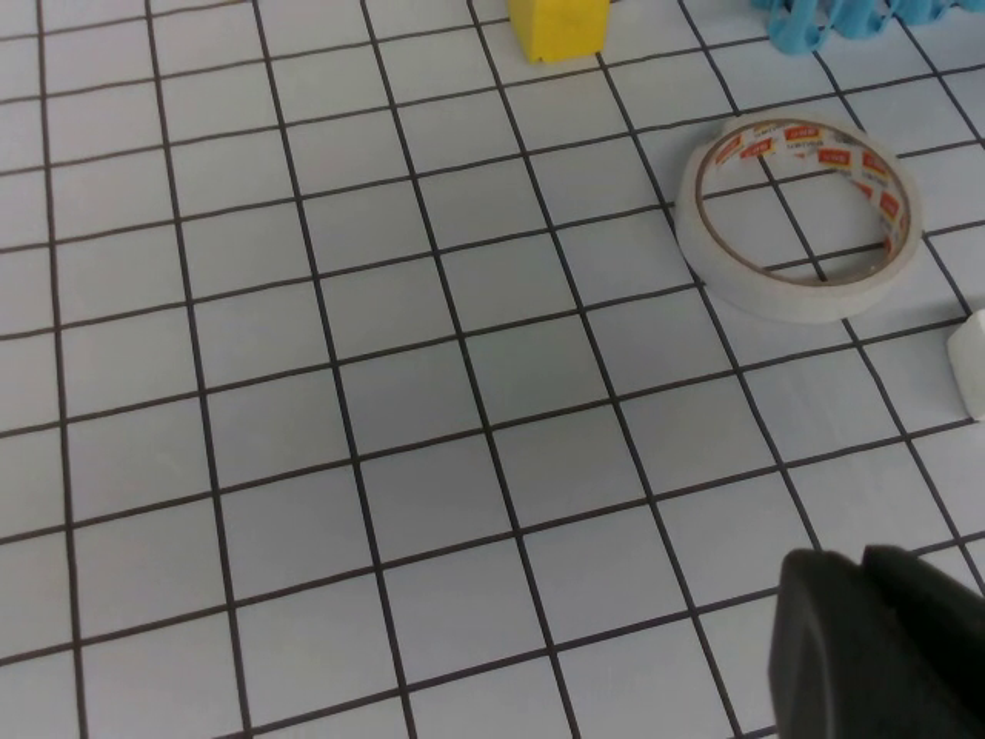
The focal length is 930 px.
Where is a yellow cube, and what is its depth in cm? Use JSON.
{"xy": [556, 30], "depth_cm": 43.9}
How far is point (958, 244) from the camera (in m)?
0.405
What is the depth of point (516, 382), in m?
0.367
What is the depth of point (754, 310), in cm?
38.2
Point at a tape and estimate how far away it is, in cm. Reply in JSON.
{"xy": [828, 145], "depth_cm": 41.2}
